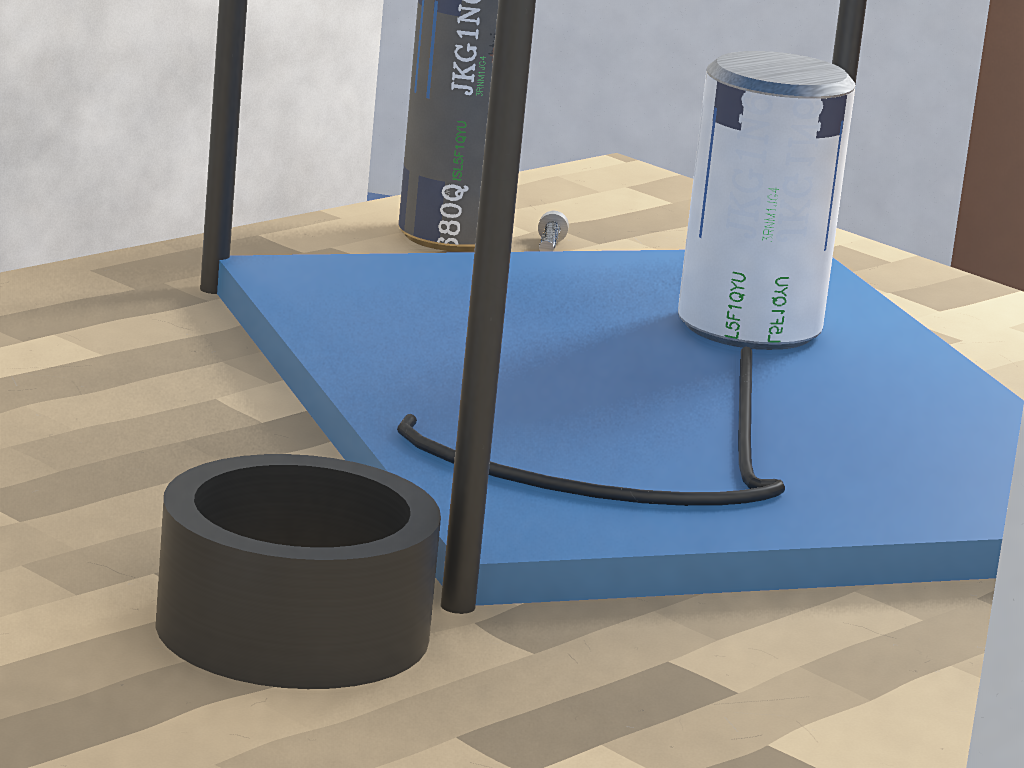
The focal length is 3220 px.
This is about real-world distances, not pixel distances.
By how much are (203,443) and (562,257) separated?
287 millimetres

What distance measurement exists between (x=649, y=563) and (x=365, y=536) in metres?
0.110

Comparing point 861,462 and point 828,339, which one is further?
point 828,339

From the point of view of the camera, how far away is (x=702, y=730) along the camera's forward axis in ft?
3.605

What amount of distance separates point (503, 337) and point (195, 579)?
1.138ft

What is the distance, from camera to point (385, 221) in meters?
1.624

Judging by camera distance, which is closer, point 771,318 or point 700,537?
point 700,537

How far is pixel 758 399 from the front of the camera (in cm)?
137.4

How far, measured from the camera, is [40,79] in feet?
5.707

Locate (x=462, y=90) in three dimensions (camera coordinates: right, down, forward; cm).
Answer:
(-2.4, -14.2, 155.5)

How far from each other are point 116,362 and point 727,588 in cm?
31.9

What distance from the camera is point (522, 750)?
1071 millimetres

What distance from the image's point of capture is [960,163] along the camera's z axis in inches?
164.91

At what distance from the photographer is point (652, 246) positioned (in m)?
1.627

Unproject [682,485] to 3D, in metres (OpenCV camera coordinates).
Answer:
(0.067, 0.040, 1.269)

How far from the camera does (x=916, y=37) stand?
13.612 feet

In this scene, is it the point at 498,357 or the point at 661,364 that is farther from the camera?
the point at 661,364
